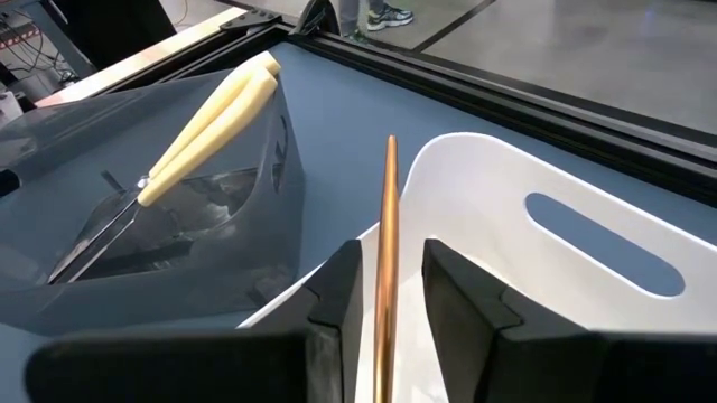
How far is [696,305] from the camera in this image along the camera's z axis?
11.3cm

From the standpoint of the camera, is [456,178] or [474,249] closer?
[456,178]

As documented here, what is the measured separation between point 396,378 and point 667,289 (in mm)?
139

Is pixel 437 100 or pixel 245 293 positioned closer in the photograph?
pixel 245 293

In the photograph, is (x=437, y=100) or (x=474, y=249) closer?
(x=474, y=249)

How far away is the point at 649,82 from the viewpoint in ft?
4.905

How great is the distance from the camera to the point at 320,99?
35.0 cm

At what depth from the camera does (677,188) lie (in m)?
0.208

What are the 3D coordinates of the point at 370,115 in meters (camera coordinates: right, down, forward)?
(0.011, -0.073, 0.317)

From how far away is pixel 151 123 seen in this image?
0.264 m

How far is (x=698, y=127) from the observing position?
1.287m

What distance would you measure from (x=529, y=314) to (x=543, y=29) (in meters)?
2.295

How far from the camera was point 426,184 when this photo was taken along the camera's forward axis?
0.169m

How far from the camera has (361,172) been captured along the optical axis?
10.70 inches

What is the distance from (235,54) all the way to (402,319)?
36.8 centimetres

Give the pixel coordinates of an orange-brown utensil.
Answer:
(390,202)

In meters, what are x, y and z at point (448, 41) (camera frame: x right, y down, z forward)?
(0.503, -0.875, 2.016)

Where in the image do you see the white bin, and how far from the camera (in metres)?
(583, 279), 0.148 metres

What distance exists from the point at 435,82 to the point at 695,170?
179 millimetres
